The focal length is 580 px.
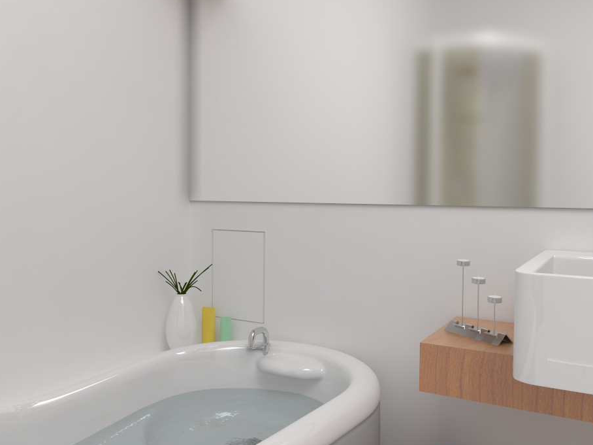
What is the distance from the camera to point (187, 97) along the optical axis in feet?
7.26

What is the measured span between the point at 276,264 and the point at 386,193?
1.60ft

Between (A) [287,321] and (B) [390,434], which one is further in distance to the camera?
(A) [287,321]

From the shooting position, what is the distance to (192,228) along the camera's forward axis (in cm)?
225

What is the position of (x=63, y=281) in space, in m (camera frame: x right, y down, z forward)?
(-0.70, 0.18, 1.75)

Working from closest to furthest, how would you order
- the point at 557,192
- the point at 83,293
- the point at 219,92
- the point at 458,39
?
the point at 557,192 < the point at 458,39 < the point at 83,293 < the point at 219,92

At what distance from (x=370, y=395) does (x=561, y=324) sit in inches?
22.9

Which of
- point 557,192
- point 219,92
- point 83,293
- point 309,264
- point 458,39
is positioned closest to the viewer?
point 557,192

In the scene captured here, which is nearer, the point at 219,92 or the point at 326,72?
the point at 326,72

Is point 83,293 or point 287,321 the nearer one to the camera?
point 83,293

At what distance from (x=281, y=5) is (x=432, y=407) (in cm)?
142

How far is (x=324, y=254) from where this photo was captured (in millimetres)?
1969

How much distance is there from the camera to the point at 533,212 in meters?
1.63

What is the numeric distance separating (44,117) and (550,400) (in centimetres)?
152

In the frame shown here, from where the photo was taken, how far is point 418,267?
71.1 inches

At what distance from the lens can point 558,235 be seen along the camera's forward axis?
1604 mm

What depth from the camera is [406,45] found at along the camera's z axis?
1786mm

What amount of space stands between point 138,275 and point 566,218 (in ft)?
4.52

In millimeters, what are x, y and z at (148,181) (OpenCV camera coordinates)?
(-523, -143, 2046)

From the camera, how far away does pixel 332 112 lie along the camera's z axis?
1.92m

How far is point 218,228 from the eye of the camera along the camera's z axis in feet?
7.18

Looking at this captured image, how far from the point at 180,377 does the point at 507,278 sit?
1048mm

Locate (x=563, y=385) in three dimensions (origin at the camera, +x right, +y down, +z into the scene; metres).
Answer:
(0.51, 0.31, 1.11)
